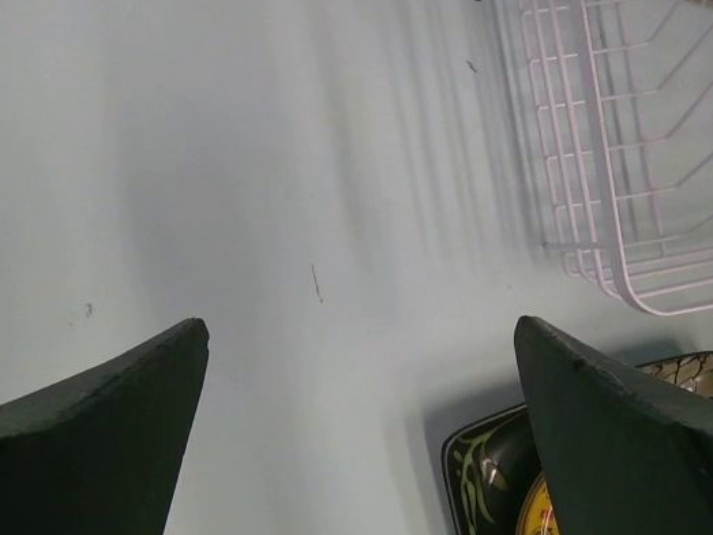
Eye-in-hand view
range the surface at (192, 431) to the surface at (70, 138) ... 0.19 metres.
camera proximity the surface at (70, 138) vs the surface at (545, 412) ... The surface at (545, 412).
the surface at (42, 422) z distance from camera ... 0.08 metres.
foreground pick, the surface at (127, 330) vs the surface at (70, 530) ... The surface at (70, 530).
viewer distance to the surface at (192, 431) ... 0.33 metres.
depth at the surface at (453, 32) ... 0.34 metres.
